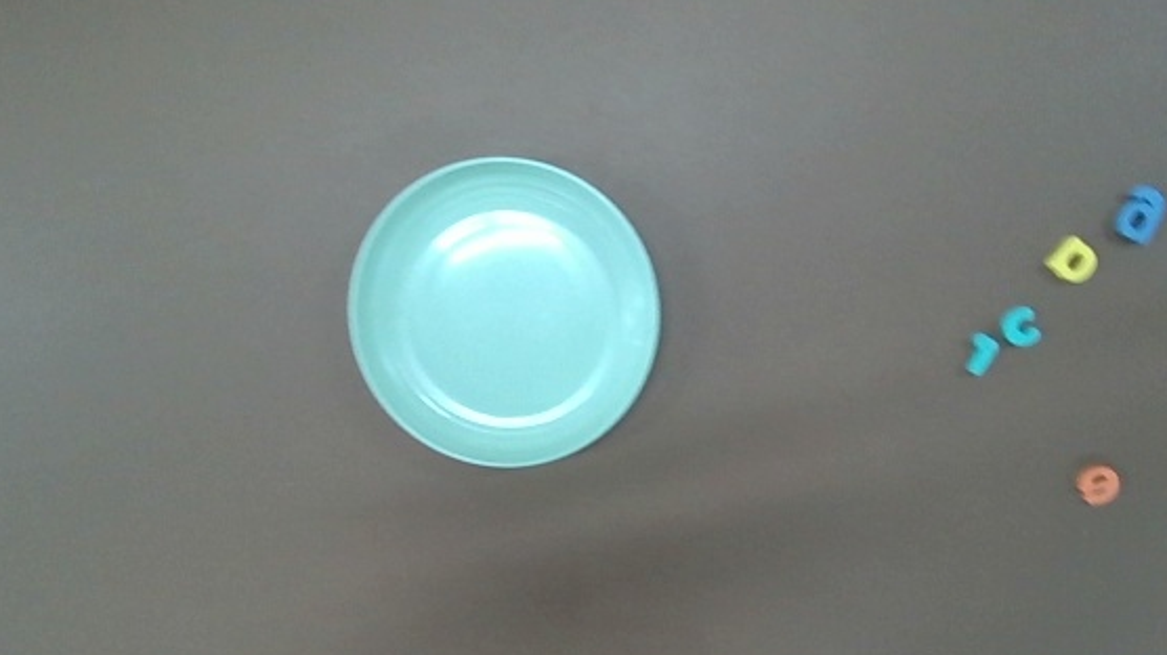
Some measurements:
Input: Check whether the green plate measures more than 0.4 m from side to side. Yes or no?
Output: No
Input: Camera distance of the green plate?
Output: 0.54 m
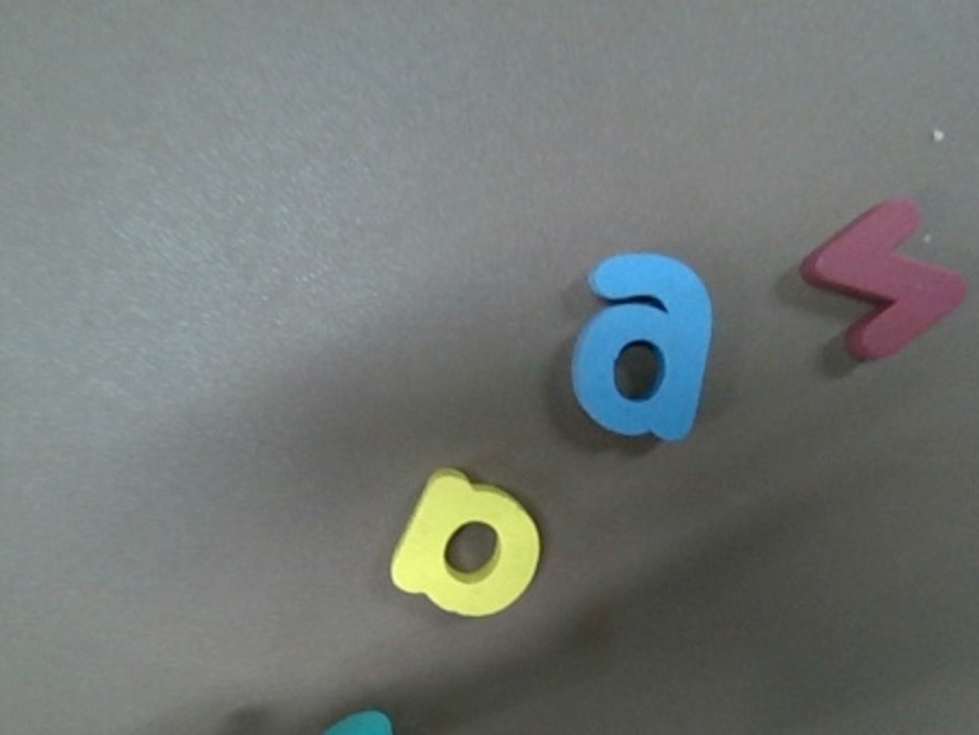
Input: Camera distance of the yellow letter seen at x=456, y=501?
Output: 0.16 m
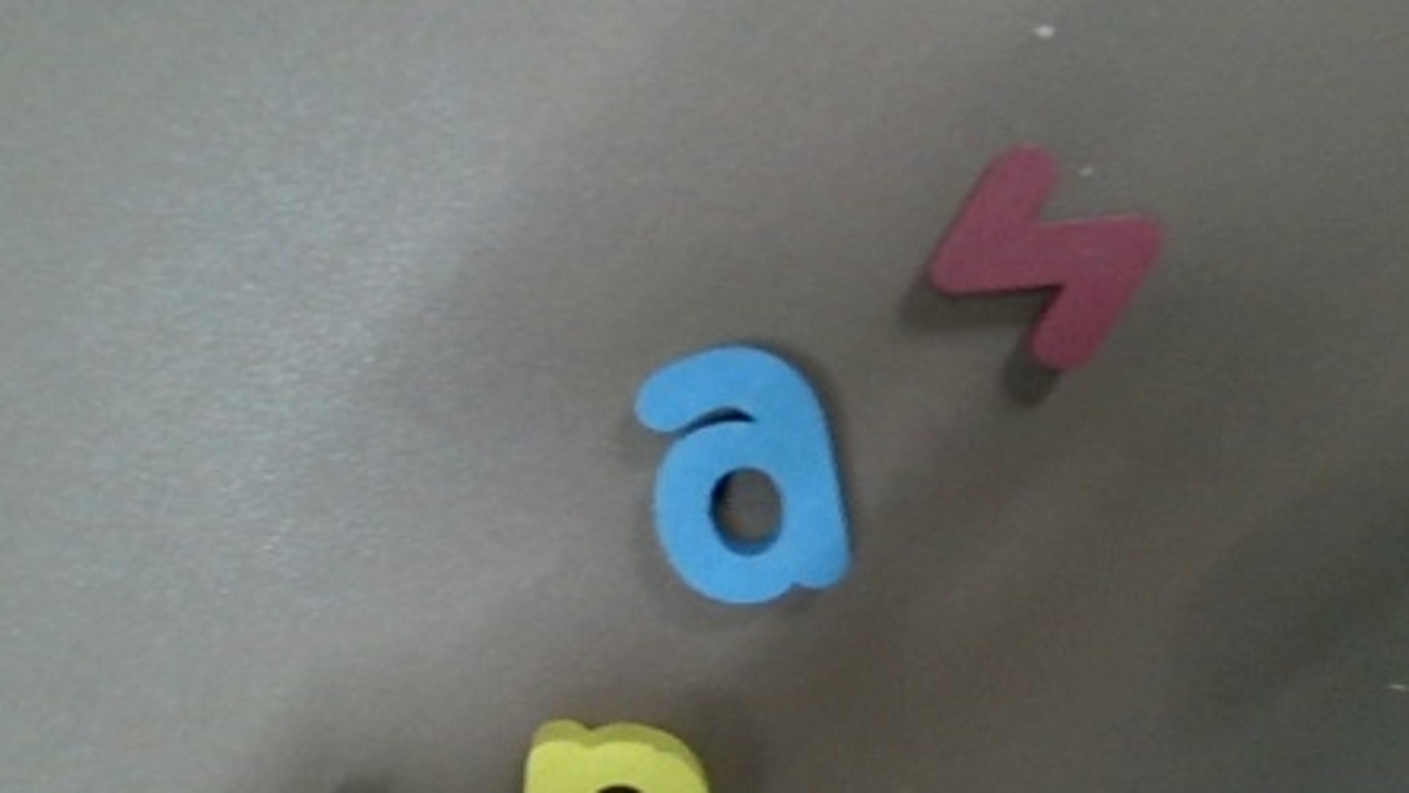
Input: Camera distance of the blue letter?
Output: 0.16 m
